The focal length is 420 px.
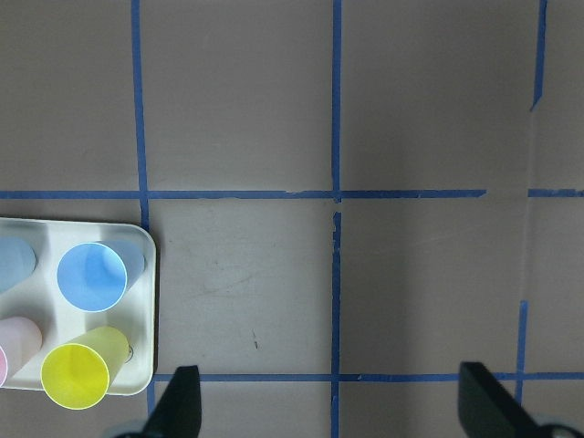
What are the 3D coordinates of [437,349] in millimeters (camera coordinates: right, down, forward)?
(185, 167, 547)

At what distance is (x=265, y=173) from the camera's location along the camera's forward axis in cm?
52.1

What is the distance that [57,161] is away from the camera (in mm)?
519

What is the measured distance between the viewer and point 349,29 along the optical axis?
0.500m

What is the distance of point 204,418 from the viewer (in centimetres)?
55.9

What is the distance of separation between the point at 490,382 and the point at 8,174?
580mm

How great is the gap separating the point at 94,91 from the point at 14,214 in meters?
0.185

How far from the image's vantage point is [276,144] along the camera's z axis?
0.517m

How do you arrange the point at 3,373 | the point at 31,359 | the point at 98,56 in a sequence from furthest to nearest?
the point at 31,359 → the point at 98,56 → the point at 3,373

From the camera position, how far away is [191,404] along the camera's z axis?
0.438ft

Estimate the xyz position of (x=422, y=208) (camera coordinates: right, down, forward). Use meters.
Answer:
(0.158, -0.015, 0.526)

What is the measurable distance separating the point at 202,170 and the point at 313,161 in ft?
0.450

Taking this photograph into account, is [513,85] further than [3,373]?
Yes

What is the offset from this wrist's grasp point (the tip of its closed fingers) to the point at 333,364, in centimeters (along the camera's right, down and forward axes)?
(3.8, 13.0, 39.0)

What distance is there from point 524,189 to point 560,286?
0.135 m

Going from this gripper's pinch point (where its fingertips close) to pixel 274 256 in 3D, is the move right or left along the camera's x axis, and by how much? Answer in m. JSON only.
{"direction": "left", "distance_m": 0.038}

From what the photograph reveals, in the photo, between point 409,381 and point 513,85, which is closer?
point 513,85

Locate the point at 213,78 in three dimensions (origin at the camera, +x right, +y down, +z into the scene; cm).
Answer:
(-9.8, -17.1, 50.7)

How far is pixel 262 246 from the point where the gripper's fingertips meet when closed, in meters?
0.376

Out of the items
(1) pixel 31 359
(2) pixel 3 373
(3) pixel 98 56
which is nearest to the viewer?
(2) pixel 3 373

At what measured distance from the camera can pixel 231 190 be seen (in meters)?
0.524

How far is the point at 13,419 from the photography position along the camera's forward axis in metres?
0.559

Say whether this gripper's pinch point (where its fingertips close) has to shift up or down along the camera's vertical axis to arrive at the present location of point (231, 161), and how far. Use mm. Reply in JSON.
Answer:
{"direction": "up", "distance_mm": 129}

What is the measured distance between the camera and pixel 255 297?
21.24 inches

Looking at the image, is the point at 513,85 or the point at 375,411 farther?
the point at 375,411

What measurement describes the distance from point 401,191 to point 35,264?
0.468 m

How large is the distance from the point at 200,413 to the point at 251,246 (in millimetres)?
387
